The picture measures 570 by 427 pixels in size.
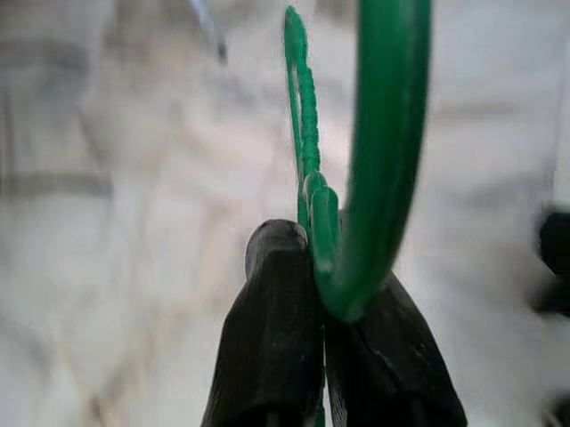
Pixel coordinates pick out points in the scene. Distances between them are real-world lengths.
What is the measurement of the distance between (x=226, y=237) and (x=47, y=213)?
0.44 metres

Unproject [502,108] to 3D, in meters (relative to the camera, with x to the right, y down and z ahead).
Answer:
(0.487, -0.237, 0.809)

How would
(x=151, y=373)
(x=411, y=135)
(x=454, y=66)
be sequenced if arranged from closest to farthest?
(x=411, y=135), (x=151, y=373), (x=454, y=66)

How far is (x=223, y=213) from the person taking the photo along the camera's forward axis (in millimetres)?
776

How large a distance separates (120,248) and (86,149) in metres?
0.28

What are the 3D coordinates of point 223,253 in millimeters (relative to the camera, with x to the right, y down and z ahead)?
(-135, 84, 750)

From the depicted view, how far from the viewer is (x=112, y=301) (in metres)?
0.76

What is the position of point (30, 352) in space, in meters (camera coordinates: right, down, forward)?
(-0.545, 0.296, 0.756)

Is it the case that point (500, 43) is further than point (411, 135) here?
Yes

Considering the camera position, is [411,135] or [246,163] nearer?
[411,135]

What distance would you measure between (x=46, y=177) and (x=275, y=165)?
560 millimetres

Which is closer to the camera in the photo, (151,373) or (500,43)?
(151,373)

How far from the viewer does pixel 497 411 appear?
57.1 cm

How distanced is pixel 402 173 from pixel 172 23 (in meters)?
1.13

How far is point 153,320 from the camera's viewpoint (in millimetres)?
730

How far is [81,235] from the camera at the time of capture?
804mm

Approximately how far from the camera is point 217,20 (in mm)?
981

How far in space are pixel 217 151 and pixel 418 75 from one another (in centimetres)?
79.1

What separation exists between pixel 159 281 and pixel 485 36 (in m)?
0.95

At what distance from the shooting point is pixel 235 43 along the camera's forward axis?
0.94 meters

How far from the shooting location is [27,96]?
973mm

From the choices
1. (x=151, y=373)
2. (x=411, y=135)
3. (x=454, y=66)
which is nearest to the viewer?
(x=411, y=135)

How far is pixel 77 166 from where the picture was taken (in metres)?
0.86
